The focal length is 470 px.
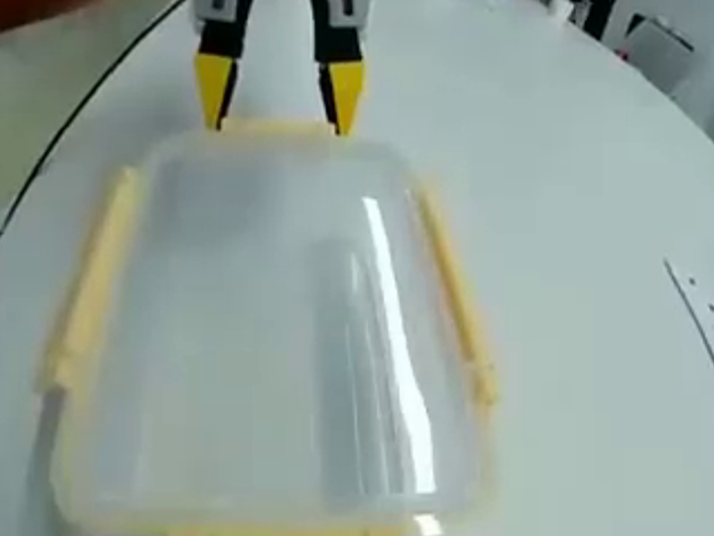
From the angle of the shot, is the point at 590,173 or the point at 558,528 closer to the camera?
the point at 558,528

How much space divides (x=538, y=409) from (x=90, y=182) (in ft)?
1.156

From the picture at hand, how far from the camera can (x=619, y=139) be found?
607 millimetres

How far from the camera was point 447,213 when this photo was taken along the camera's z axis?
363 millimetres

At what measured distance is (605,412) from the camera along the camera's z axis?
261mm

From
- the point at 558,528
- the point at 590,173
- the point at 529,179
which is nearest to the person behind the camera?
the point at 558,528

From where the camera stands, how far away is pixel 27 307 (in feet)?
0.758

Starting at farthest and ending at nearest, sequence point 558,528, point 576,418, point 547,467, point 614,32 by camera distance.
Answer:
point 614,32, point 576,418, point 547,467, point 558,528

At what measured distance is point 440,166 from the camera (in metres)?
0.413

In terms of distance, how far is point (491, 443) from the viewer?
230 mm

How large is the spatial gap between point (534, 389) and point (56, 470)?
0.262m

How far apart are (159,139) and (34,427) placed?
0.270m

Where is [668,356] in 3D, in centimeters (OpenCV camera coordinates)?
(25.1, 5.6, 31.1)

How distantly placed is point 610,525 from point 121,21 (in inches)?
124.42

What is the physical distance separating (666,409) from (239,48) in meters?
0.356

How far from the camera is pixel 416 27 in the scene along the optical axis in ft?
2.513

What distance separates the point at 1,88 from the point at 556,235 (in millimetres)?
2468

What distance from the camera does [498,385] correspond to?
25.8 centimetres

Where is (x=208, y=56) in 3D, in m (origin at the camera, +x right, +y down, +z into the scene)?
(-0.074, -0.117, 0.228)

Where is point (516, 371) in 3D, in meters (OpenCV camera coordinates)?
(0.098, 0.059, 0.268)

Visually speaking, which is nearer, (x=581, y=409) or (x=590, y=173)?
(x=581, y=409)

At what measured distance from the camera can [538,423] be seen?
0.245 meters

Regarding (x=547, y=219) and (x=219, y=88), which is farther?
(x=547, y=219)
